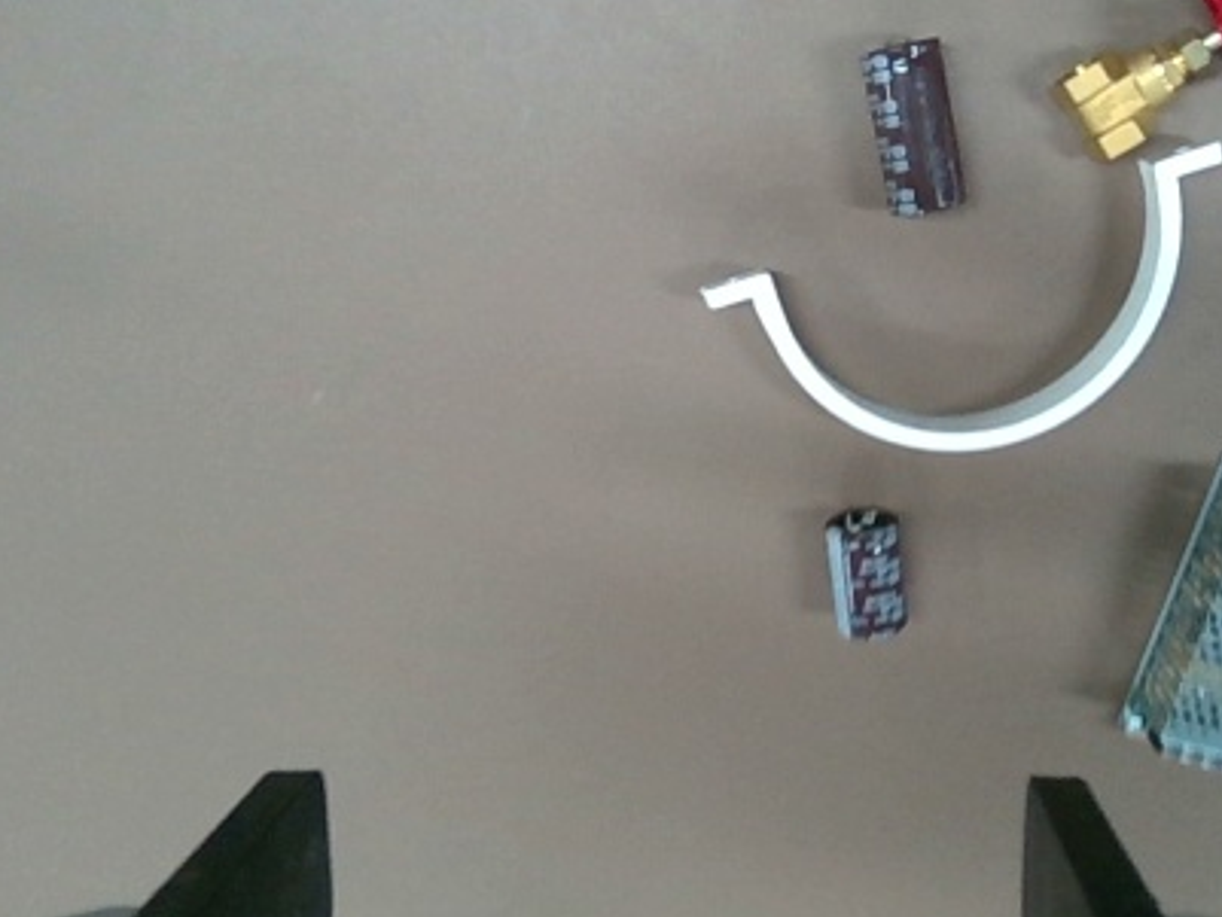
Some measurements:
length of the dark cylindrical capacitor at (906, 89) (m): 0.060
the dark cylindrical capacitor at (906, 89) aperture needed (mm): 27
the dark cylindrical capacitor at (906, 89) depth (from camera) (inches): 16.7
